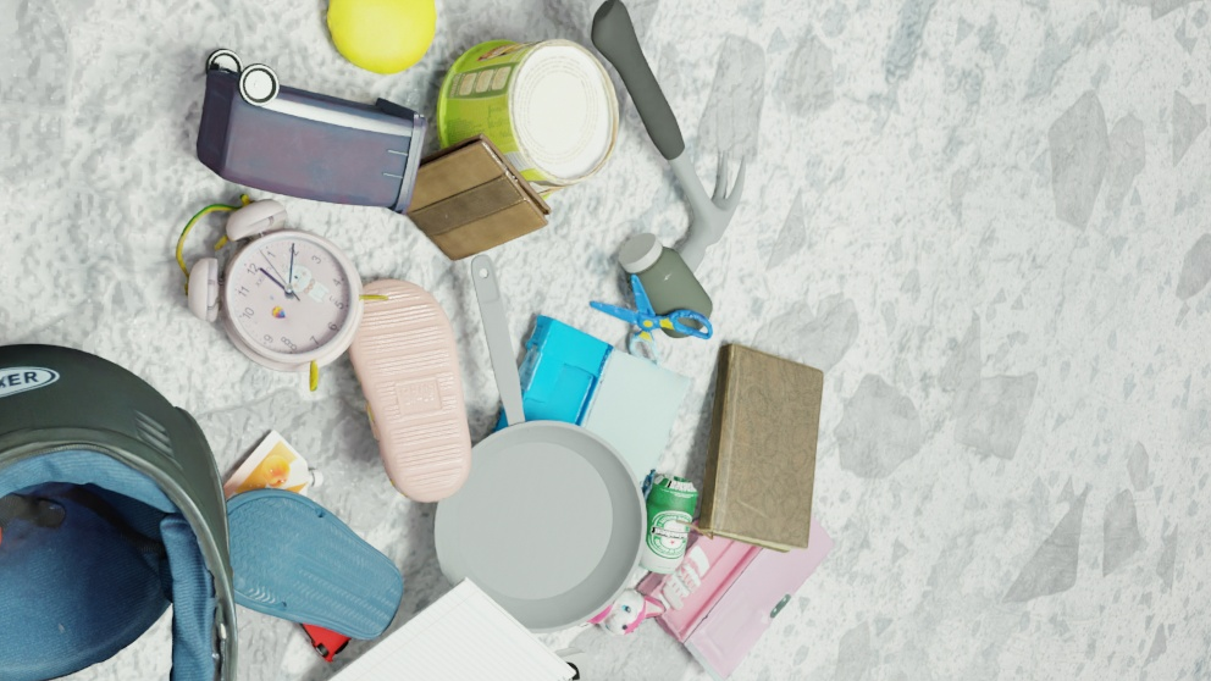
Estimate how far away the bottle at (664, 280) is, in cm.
112.5
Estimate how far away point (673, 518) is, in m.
1.185
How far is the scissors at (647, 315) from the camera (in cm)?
112.3
